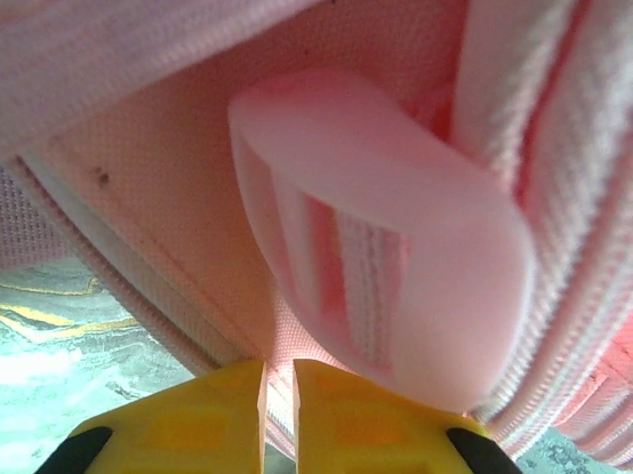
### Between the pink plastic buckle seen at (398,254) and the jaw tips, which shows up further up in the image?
The pink plastic buckle seen at (398,254)

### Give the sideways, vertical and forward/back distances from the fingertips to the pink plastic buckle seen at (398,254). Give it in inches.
Right 0.6in, up 1.6in, back 0.6in

